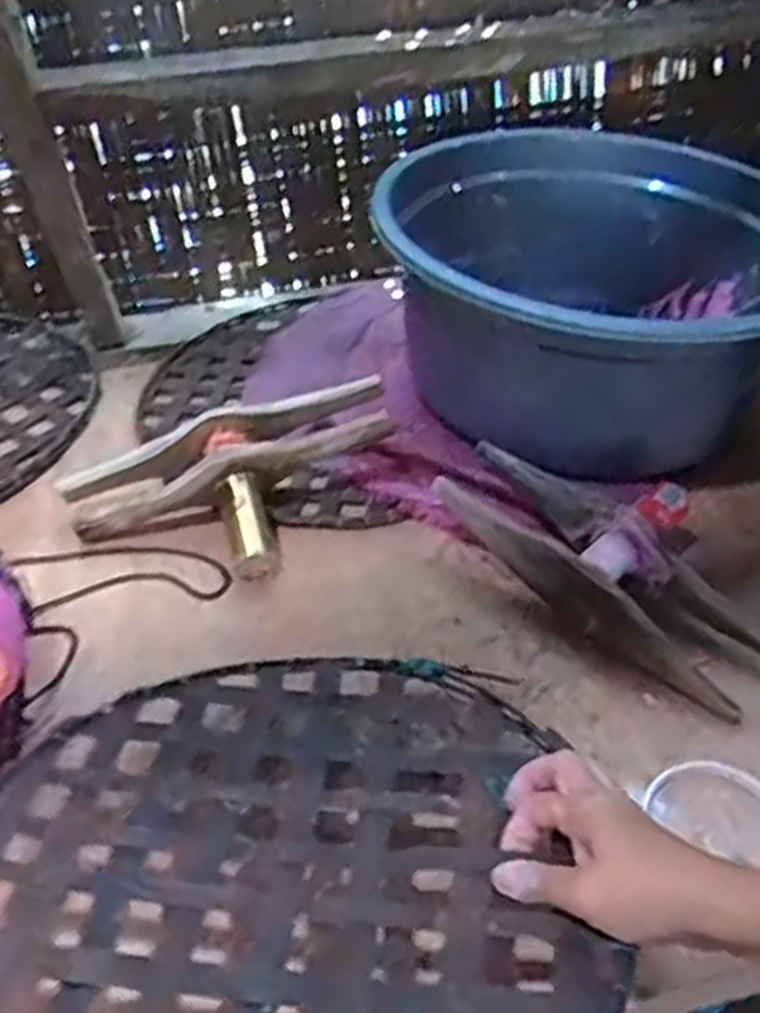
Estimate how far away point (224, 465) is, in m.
0.719
